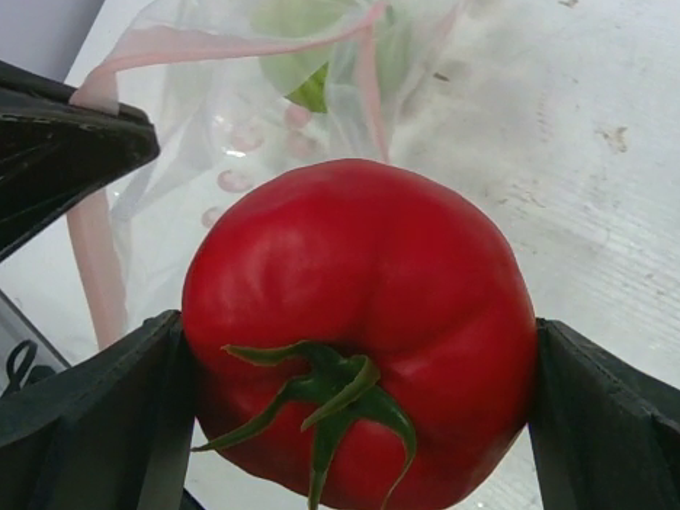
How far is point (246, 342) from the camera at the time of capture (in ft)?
0.388

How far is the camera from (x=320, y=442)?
0.121m

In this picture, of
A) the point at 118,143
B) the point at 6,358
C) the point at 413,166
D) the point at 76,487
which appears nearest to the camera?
the point at 76,487

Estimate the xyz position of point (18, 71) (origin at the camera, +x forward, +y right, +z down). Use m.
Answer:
(0.194, -0.097, -0.055)

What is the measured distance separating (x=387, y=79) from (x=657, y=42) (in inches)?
6.67

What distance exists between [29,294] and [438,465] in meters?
0.580

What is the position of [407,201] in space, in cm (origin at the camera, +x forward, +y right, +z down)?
(12.2, 1.3, -1.0)

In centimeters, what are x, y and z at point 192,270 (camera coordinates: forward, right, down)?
(12.6, -2.9, 0.3)

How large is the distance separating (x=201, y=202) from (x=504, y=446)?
16.65 inches

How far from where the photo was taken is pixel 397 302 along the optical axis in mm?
115

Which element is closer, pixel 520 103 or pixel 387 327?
pixel 387 327

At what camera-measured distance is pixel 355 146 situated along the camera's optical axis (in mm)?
418

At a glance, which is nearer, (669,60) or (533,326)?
(533,326)

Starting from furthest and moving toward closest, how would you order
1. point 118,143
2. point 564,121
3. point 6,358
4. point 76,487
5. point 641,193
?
point 6,358, point 564,121, point 641,193, point 118,143, point 76,487

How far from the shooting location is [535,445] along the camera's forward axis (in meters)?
0.133

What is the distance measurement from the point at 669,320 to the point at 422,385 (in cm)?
26.0

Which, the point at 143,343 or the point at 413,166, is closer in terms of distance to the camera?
the point at 143,343

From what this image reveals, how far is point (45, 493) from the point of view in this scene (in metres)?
0.077

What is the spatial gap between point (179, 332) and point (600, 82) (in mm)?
324

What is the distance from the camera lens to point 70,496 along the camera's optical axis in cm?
8.3

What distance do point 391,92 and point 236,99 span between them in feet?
0.473

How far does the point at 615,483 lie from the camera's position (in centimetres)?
8.9

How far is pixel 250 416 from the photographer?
12.5cm
